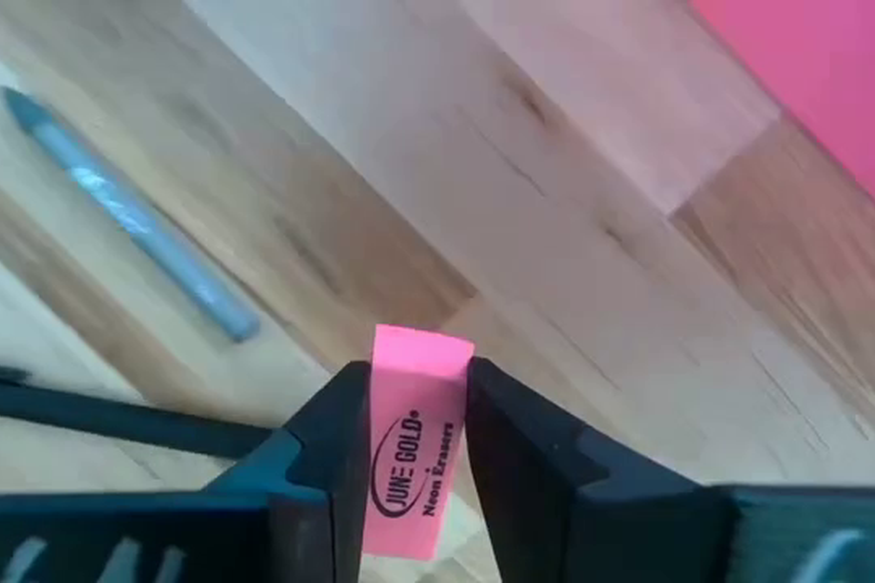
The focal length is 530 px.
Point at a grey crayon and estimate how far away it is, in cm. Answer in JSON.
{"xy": [170, 250], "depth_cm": 13.5}
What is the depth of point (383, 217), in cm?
13.0
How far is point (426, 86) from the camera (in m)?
0.123
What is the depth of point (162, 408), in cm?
14.6
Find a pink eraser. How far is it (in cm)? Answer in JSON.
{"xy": [418, 365], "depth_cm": 9.5}
